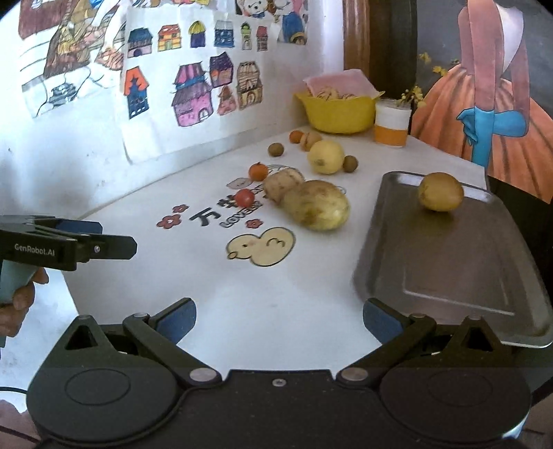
What's the distance from my viewpoint to the spot at pixel (x=93, y=225)?
A. 113 millimetres
B. 231 millimetres
C. 473 millimetres
Answer: B
If you measured straight from the spot at pixel (x=92, y=171) to the spot at pixel (x=457, y=188) with a ruler, what would you get?
A. 243 millimetres
B. 500 millimetres
C. 348 millimetres
Answer: B
What's the z-distance of the spot at pixel (x=457, y=188) from the camera?
A. 264 millimetres
B. 121 millimetres
C. 179 millimetres
Answer: A
How far is the spot at pixel (x=242, y=109) from me, looking through this camera?
A. 1011 millimetres
B. 465 millimetres
Answer: B
Distance between the spot at pixel (x=358, y=350) and the spot at pixel (x=93, y=225) please
A. 616 millimetres
B. 1334 millimetres
C. 284 millimetres
Answer: C
For the log: distance between the spot at pixel (x=242, y=109) and the spot at pixel (x=197, y=295)?
A. 400 millimetres
B. 1458 millimetres
C. 209 millimetres
D. 763 millimetres
Answer: A
Can you tell how far the spot at pixel (x=454, y=179) is from the camera?
A. 593 millimetres
B. 271 millimetres
C. 1297 millimetres
Answer: B
camera to the spot at pixel (x=92, y=171) distance pls
A. 169 millimetres
B. 522 millimetres
C. 297 millimetres
D. 97 millimetres
Answer: C
